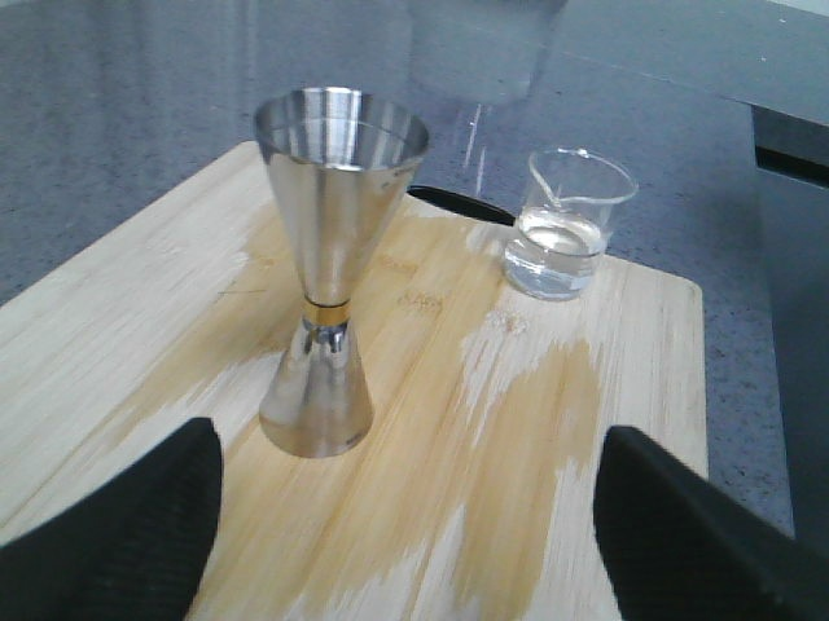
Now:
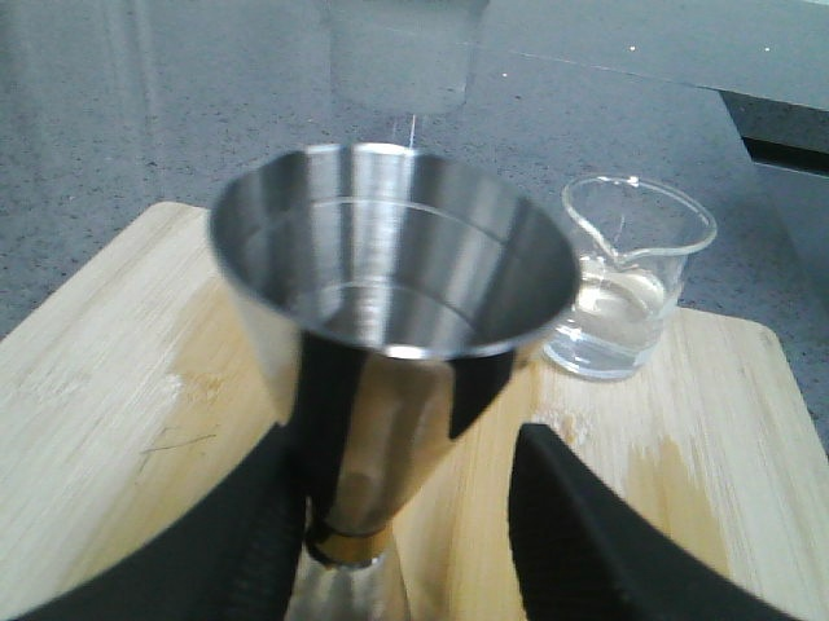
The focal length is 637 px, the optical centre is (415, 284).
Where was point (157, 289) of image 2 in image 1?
[238, 198]
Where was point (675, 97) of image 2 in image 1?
[706, 106]
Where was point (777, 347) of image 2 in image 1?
[699, 298]
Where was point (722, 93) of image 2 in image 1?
[754, 108]
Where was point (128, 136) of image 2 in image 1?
[229, 93]
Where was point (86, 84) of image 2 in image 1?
[200, 49]
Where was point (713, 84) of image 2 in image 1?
[747, 99]
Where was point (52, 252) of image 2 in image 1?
[167, 169]
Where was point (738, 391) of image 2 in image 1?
[652, 321]
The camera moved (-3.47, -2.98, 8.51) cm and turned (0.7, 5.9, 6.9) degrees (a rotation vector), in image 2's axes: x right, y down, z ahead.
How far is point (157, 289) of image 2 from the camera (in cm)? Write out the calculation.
In image 1: (238, 198)
Lens distortion: small
Corrected for the turn = (238, 198) rotated by (-0.7, -5.9, -6.9) degrees = (156, 230)
Parallax in y = 230 − 289 = -59 px
Pixels from centre = 230 − 284 = -54 px
Depth = (focal length × move down − pixels from centre × move ahead) / parallax = (637 × (-2.98) − (-54) × 8.51) / (-59) = (-1898.26 − (-459.54)) / (-59) = -1438.72 / (-59) = 24.4 cm
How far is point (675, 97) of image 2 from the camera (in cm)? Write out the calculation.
In image 1: (706, 106)
Lens distortion: small
Corrected for the turn = (706, 106) rotated by (-0.7, -5.9, -6.9) degrees = (608, 93)
Parallax in x = 608 − 675 = -67 px
Pixels from centre = 608 − 415 = 193 px
Depth = (focal length × move right − pixels from centre × move ahead) / parallax = (637 × (-3.47) − 193 × 8.51) / (-67) = (-2210.39 − 1642.43) / (-67) = -3852.82 / (-67) = 57.5 cm
